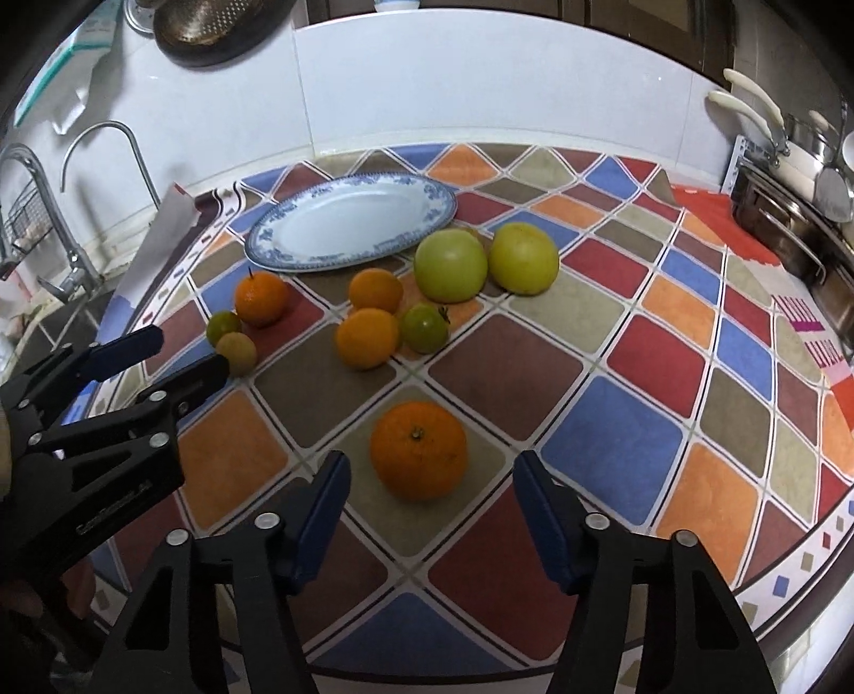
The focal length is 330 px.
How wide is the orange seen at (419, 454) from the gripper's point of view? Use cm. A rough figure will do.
It's about 4 cm across.
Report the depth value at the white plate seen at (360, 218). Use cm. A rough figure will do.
That's 31 cm.
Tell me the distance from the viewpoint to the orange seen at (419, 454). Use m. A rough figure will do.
I'd say 0.12 m.
